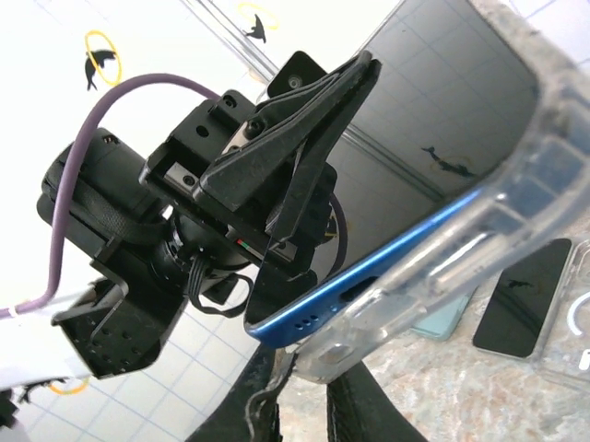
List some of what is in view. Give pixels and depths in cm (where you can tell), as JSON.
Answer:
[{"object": "black phone", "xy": [525, 298], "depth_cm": 37.7}, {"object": "dark-screened phone", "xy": [433, 121]}, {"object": "case", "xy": [479, 250]}, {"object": "white ring", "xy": [576, 318]}]

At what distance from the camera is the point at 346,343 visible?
66mm

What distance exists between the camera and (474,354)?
0.388m

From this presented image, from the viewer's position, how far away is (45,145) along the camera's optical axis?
27.22 inches

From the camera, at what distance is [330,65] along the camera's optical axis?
0.705m

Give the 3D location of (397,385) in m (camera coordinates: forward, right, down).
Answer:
(0.442, 0.122, 0.202)

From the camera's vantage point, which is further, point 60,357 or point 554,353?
point 554,353

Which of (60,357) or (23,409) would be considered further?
(23,409)

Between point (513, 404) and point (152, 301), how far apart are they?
322 mm

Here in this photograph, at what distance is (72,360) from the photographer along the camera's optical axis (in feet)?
0.804

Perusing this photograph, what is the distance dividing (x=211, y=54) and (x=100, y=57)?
0.743 ft

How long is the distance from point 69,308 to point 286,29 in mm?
641

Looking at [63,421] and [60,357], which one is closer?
[60,357]

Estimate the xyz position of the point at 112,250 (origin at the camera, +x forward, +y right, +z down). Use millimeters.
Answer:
(227, -118, 18)

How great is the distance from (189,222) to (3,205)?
683 millimetres

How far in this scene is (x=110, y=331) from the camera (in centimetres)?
23.0

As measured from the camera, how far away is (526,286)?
1.268 feet

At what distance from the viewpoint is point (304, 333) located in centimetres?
7.2
